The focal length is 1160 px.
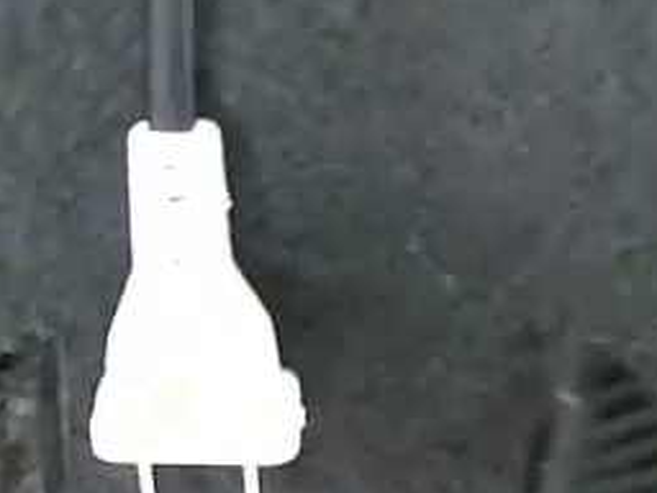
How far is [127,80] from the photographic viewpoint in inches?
4.68

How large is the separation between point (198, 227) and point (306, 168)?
14mm

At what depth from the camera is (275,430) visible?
126 mm

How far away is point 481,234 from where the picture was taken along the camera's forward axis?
132 millimetres

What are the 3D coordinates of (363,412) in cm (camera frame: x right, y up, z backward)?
(0.4, -2.0, -14.5)

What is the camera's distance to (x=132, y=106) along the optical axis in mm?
121

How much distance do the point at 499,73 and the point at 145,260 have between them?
4.0 cm

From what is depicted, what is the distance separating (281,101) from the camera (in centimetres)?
12.1

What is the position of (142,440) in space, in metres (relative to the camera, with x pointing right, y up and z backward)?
(-0.020, -0.021, -0.123)

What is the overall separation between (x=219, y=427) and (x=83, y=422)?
28 millimetres

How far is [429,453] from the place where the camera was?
0.489 feet

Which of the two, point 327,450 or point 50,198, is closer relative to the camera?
point 50,198

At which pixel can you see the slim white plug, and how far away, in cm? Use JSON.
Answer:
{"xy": [198, 363], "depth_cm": 12.2}

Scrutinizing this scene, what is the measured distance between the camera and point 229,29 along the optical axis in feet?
0.38

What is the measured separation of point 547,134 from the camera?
12.5 centimetres
